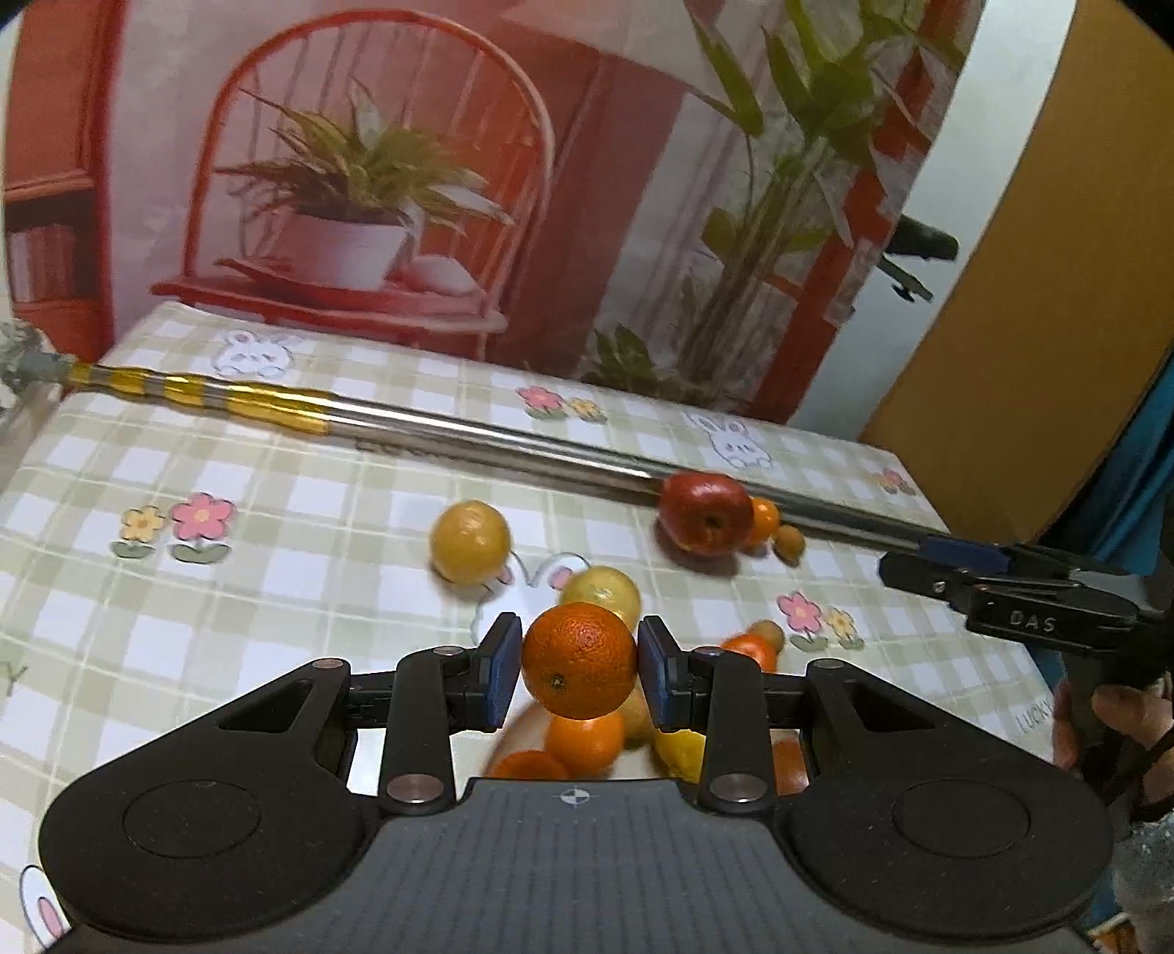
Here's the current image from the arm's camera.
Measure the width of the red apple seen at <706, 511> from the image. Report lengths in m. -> 0.063 m
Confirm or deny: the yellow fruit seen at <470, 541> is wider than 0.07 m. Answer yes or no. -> No
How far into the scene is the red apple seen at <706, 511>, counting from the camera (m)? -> 0.343 m
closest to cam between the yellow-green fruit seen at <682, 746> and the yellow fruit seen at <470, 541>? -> The yellow-green fruit
